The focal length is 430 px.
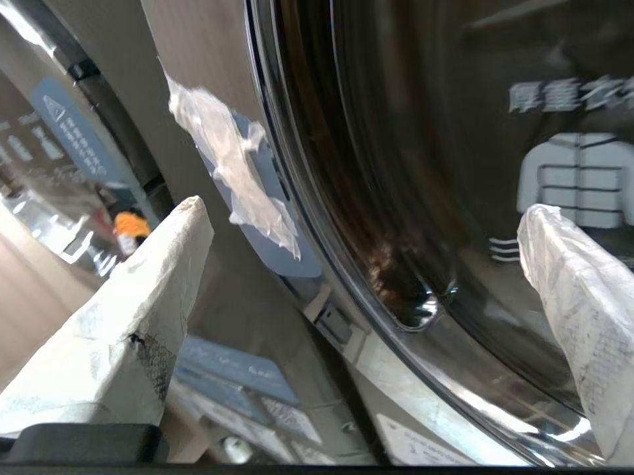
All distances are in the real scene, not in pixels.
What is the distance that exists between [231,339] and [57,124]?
30.8cm

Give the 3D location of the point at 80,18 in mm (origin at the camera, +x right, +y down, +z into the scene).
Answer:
(-187, -173, 338)

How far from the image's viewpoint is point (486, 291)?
18.8 centimetres

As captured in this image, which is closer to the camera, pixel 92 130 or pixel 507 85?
pixel 507 85

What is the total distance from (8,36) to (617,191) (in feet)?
1.477

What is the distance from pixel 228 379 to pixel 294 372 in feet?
0.526

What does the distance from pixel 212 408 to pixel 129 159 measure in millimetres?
557

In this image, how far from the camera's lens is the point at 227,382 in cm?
65.5

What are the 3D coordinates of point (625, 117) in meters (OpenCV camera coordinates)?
(0.080, -0.031, 0.108)

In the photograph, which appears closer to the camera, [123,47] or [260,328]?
[123,47]

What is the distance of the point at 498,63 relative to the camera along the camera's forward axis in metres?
0.122

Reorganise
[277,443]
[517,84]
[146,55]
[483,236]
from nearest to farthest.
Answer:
[517,84] < [483,236] < [146,55] < [277,443]

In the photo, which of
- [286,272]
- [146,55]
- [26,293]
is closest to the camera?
[286,272]

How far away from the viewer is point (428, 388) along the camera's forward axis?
0.721ft

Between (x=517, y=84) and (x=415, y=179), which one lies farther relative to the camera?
(x=415, y=179)

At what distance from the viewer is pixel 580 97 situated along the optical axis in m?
0.112

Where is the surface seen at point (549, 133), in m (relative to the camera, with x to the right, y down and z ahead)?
(0.069, -0.031, 0.124)

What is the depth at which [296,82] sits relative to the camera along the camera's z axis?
159mm

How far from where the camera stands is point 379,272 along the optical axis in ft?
0.674

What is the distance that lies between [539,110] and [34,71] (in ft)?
1.362

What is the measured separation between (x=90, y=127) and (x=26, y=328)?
1723 mm

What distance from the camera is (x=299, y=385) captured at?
0.540 metres

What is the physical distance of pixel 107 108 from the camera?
0.377m
